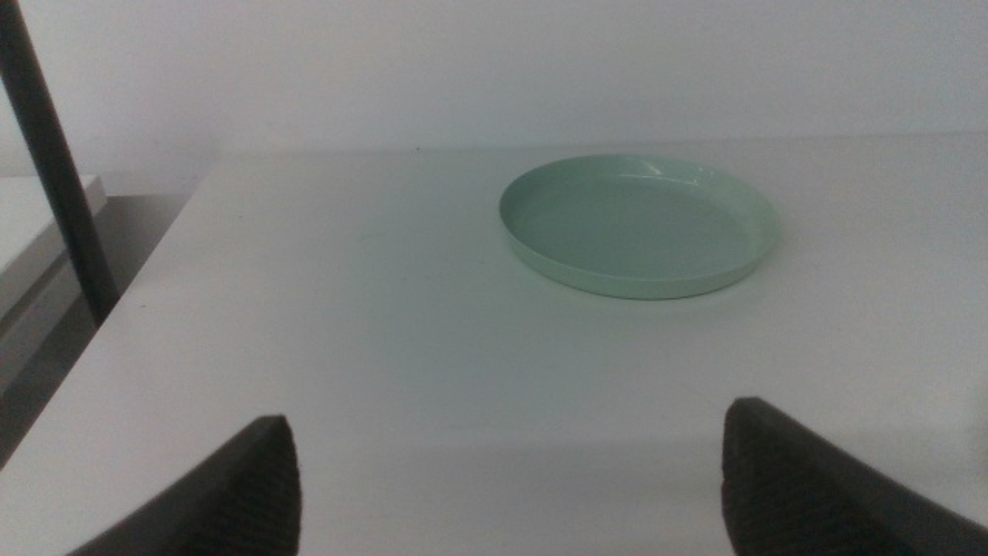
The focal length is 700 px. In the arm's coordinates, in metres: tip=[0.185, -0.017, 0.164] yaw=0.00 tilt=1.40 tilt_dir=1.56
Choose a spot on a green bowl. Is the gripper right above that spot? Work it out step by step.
Green bowl: at (636, 226)
Going straight down, the gripper lands: below the picture
Gap right in the picture ≈ 0.105 m
Gap up in the picture ≈ 0.362 m
Picture right, in the arm's axes = (cos(yaw), sin(yaw)) = (cos(0.00), sin(0.00)) = (1.000, 0.000)
Picture up, in the arm's axes = (-sin(yaw), cos(yaw)) = (0.000, 1.000)
Move = gap right × picture right + gap up × picture up = 0.105 × (1.000, 0.000) + 0.362 × (0.000, 1.000) = (0.105, 0.362) m
Goal = tip + move = (0.185, -0.017) + (0.105, 0.362) = (0.290, 0.345) m
Length of the move = √(0.105² + 0.362²) = 0.377 m
Lined up (within 0.02 m)? 0.377 ≥ 0.02, so no
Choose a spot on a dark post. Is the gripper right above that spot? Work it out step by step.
Dark post: at (25, 85)
Going straight down, the gripper lands: below the picture
Gap right in the picture ≈ -0.241 m
Gap up in the picture ≈ 0.274 m
Picture right, in the arm's axes = (cos(yaw), sin(yaw)) = (cos(0.00), sin(0.00)) = (1.000, 0.000)
Picture up, in the arm's axes = (-sin(yaw), cos(yaw)) = (0.000, 1.000)
Move = gap right × picture right + gap up × picture up = -0.241 × (1.000, 0.000) + 0.274 × (0.000, 1.000) = (-0.241, 0.274) m
Goal = tip + move = (0.185, -0.017) + (-0.241, 0.274) = (-0.056, 0.257) m
Length of the move = √((-0.241)² + 0.274²) = 0.365 m
Lined up (within 0.02 m)? 0.365 ≥ 0.02, so no
